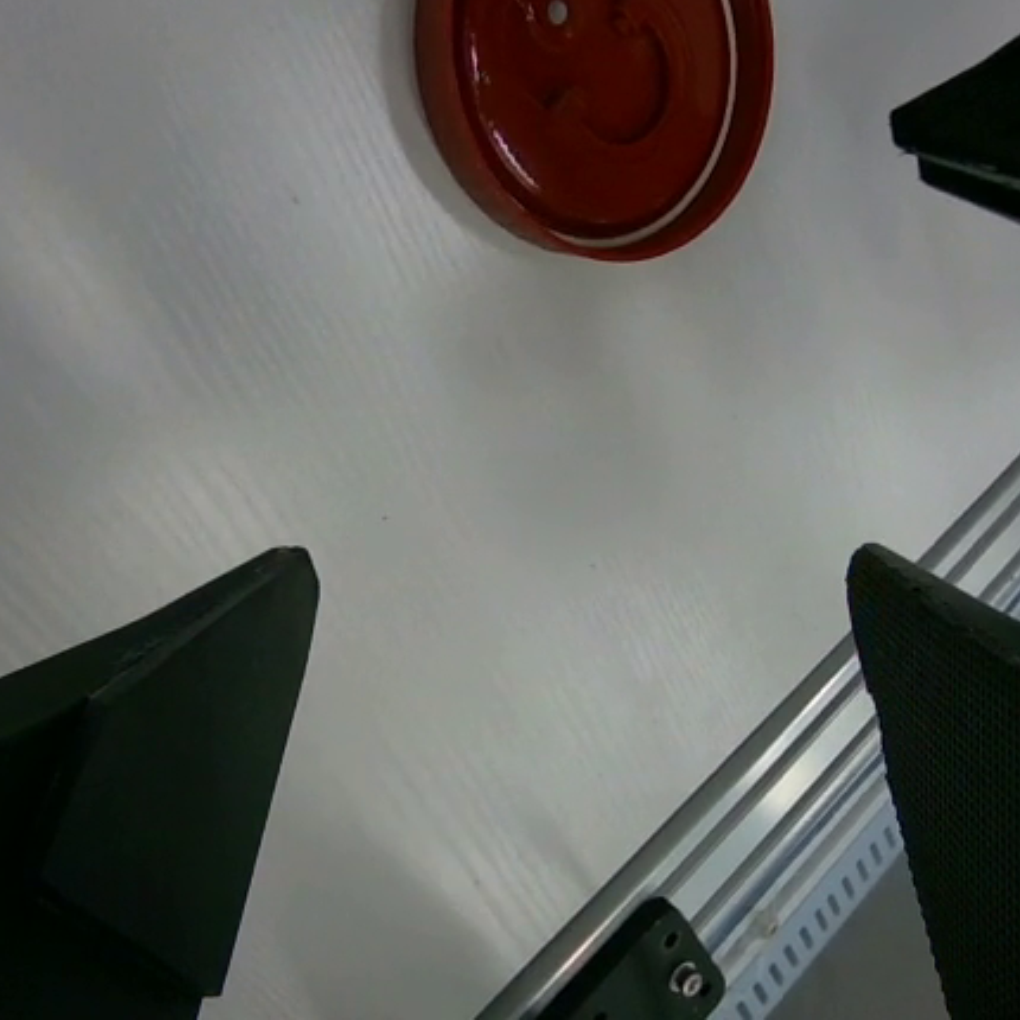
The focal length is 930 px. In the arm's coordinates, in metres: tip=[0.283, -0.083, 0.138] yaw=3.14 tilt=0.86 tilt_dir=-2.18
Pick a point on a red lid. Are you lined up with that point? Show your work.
Red lid: pixel (596, 60)
Spot straight below the gripper: (325, 449)
Error right in the picture ~ 0.086 m
Error up in the picture ~ 0.108 m
Picture right, in the arm's axes = (cos(yaw), sin(yaw)) = (cos(3.14), sin(3.14)) = (-1.000, 0.002)
Picture up, in the arm's axes = (-sin(yaw), cos(yaw)) = (-0.002, -1.000)
Move = error right * picture right + error up * picture up = 0.086 * (-1.000, 0.002) + 0.108 * (-0.002, -1.000) = (-0.086, -0.108) m
New position = tip + move = (0.283, -0.083) + (-0.086, -0.108) = (0.197, -0.191) m
Distance to move = sqrt((-0.086)**2 + (-0.108)**2) = 0.138 m
Lined up (within 0.02 m)? 0.138 >= 0.02, so no
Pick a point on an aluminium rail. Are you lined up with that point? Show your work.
Aluminium rail: pixel (805, 731)
Spot straight below the gripper: (325, 449)
Error right in the picture ~ 0.207 m
Error up in the picture ~ -0.152 m
Picture right, in the arm's axes = (cos(yaw), sin(yaw)) = (cos(3.14), sin(3.14)) = (-1.000, 0.002)
Picture up, in the arm's axes = (-sin(yaw), cos(yaw)) = (-0.002, -1.000)
Move = error right * picture right + error up * picture up = 0.207 * (-1.000, 0.002) + (-0.152) * (-0.002, -1.000) = (-0.207, 0.152) m
New position = tip + move = (0.283, -0.083) + (-0.207, 0.152) = (0.076, 0.069) m
Distance to move = sqrt((-0.207)**2 + 0.152**2) = 0.257 m
Lined up (within 0.02 m)? 0.257 >= 0.02, so no
